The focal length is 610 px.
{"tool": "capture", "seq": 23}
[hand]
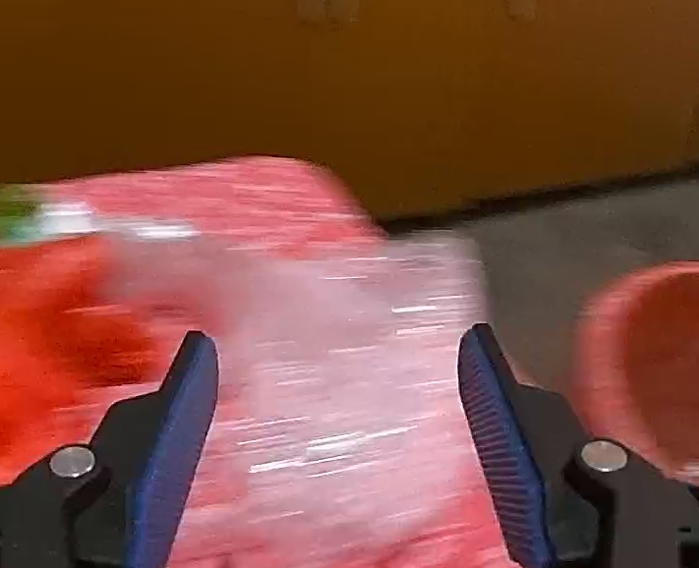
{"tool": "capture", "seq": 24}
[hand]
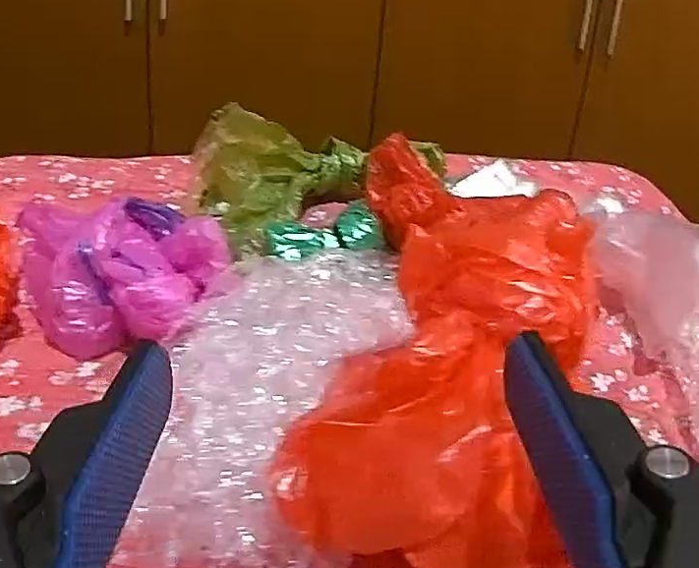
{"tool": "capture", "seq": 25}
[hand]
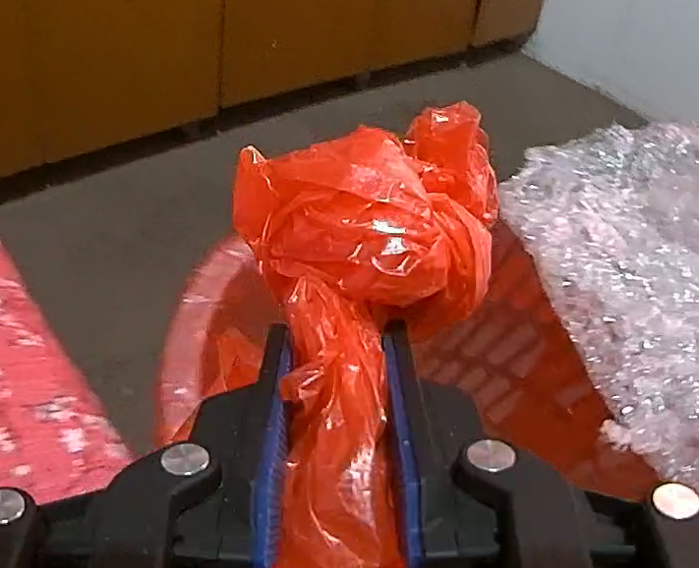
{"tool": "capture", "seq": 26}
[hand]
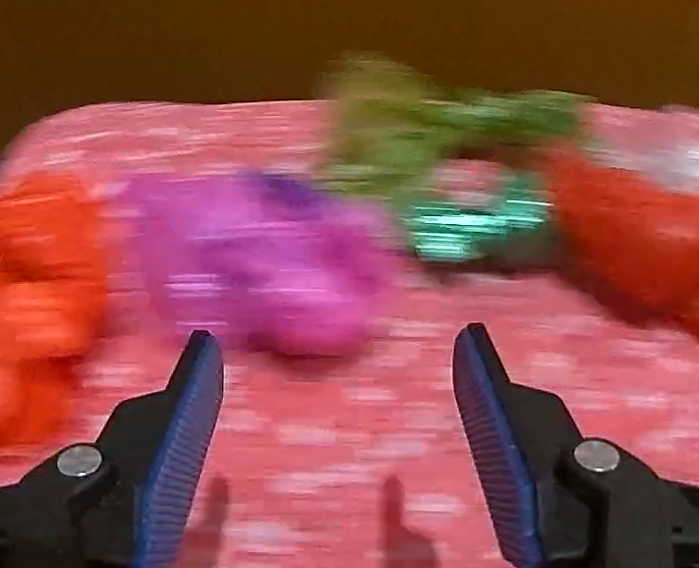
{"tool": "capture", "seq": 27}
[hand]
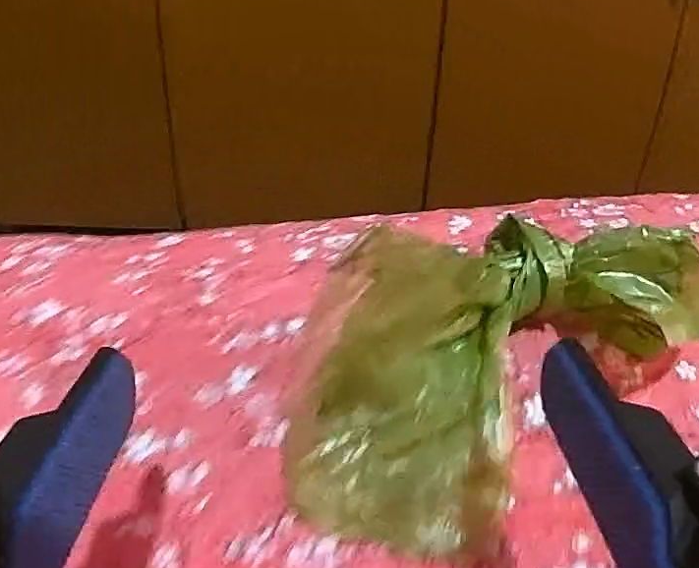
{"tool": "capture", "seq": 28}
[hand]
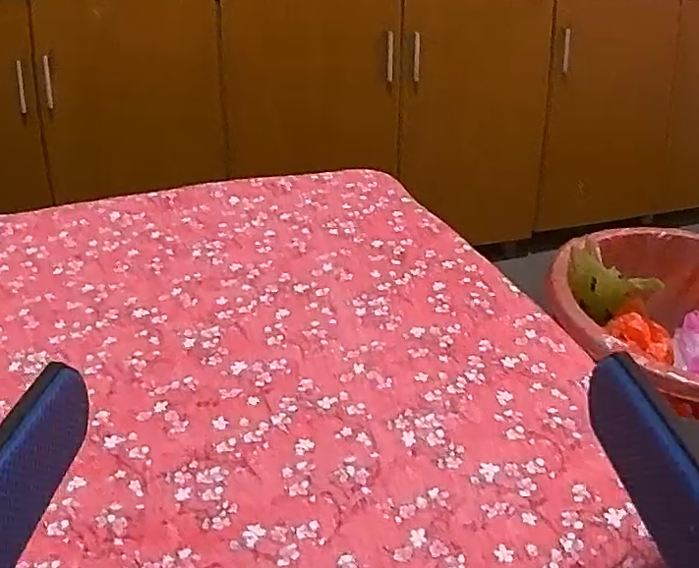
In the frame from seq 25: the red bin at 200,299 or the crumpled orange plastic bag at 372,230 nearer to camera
The crumpled orange plastic bag
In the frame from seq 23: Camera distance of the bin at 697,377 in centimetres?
44.3 cm
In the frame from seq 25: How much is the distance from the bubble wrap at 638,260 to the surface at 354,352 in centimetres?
15.5 cm
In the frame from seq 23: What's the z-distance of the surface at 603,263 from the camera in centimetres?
130.5 cm
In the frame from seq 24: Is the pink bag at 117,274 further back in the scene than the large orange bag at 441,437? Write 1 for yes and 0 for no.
1
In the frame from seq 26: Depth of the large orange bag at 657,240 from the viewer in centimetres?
21.9 cm
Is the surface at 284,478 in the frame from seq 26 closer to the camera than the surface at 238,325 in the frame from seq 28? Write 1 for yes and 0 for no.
1
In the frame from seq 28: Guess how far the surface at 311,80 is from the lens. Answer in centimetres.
118.7 cm
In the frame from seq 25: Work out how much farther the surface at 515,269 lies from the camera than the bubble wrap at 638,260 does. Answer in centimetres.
15.6 cm
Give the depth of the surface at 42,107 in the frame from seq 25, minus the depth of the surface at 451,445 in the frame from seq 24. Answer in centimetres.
79.7 cm
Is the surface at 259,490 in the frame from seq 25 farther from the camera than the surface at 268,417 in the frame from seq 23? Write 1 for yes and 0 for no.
0
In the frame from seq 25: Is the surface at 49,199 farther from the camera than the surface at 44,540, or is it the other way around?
The surface at 49,199
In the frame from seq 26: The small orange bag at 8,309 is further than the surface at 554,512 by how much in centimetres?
11.6 cm
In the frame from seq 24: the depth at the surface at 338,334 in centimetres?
22.1 cm
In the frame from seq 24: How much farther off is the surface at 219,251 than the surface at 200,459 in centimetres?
8.4 cm
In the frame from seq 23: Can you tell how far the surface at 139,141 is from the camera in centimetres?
97.7 cm
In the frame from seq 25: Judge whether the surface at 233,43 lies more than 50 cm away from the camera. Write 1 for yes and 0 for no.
1
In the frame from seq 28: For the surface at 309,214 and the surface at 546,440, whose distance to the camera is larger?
The surface at 309,214
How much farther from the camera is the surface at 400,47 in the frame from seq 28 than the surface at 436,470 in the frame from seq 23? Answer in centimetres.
95.2 cm
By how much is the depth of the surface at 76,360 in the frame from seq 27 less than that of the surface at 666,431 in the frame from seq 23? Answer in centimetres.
26.7 cm
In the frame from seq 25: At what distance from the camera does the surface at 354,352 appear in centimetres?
10.5 cm
